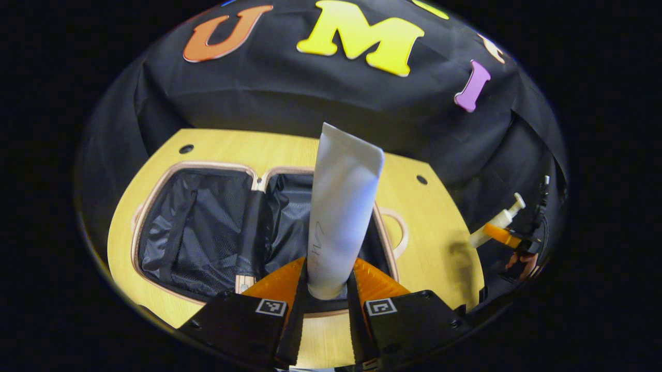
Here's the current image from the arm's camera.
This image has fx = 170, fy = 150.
### Find the distance between the open suitcase at pixel column 207, row 227 and the camera.
20.1 cm.

### Find the distance between pixel column 414, row 105 and the camera.
42.9 cm.

### Find the distance between the white tube at pixel column 341, row 211 and the camera.
7.6 cm.

### Find the distance between pixel column 288, row 89 and the camera.
38.3 cm.

### Find the distance between pixel column 247, row 142 and the camera.
45.0 cm.

### Find the distance between pixel column 451, row 204 and the camera.
50.6 cm.

